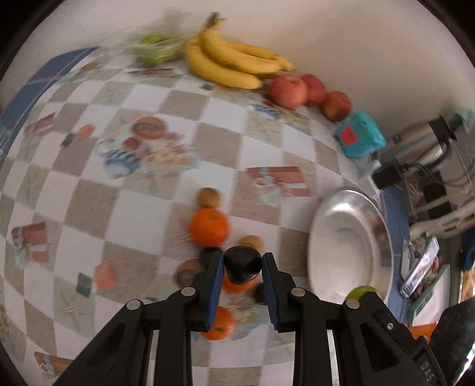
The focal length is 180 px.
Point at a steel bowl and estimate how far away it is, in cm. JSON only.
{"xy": [350, 251], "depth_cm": 26.2}
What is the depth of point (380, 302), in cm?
9.8
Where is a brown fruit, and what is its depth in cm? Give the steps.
Position in the image: (208, 196)
Edge pixels: (197, 197), (221, 198)
Span in pixels = √((221 − 197)² + (198 − 197)²) = 24 px
Actual span ≈ 2.4 cm
Distance = focal length × actual span / span in pixels = 180 × 2.4 / 24 = 18.0 cm
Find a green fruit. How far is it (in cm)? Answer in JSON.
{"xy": [362, 290], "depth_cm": 12.1}
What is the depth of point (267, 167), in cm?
25.0
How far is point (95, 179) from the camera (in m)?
0.167
